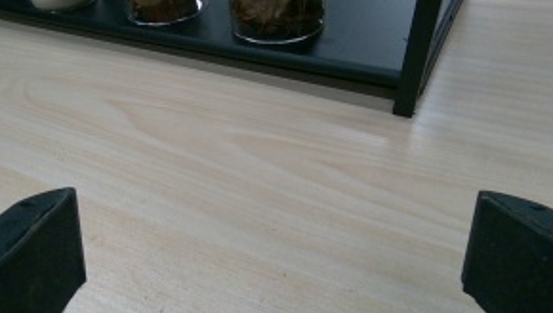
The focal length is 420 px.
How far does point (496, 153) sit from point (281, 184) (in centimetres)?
10.1

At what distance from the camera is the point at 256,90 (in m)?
0.247

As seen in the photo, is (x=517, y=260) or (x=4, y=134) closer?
(x=517, y=260)

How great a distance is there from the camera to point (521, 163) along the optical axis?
0.646 ft

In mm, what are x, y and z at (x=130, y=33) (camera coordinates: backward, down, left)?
(-281, -85, 101)

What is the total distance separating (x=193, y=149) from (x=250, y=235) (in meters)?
0.062

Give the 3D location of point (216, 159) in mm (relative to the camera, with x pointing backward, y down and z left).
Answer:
(-200, 2, 30)

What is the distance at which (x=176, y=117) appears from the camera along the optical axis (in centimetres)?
22.8

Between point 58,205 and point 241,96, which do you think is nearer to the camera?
point 58,205

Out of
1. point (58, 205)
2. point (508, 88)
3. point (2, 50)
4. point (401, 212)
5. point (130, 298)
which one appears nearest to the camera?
point (58, 205)

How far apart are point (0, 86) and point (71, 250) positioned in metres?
0.242

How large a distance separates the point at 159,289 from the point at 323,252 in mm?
63

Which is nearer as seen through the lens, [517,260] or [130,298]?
[517,260]

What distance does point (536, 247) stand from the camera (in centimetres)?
7.4

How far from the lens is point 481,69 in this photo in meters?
0.261

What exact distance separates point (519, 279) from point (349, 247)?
84mm

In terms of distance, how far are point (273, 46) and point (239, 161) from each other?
0.326 feet

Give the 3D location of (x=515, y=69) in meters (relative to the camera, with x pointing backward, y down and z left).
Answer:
(-0.260, -0.050, -0.138)

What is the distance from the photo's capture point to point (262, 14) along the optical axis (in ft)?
0.851

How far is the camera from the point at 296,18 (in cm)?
26.0

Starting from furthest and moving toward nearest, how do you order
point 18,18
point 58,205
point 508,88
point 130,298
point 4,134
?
point 18,18 → point 508,88 → point 4,134 → point 130,298 → point 58,205

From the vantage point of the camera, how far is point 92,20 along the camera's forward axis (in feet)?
0.968

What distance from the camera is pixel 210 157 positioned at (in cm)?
20.1
